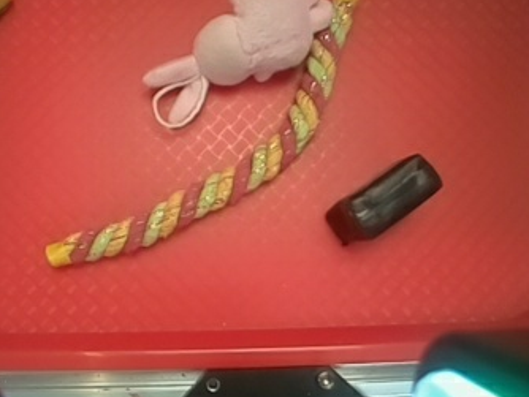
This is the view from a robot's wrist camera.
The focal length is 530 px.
measured depth of the black box at <384, 198> (cm): 25.5
the black box at <384, 198> physical width (cm): 2.3
distance from the black box at <384, 198> to the tray at <29, 154> (cm): 19.6
real length of the black box at <384, 198> (cm): 6.1
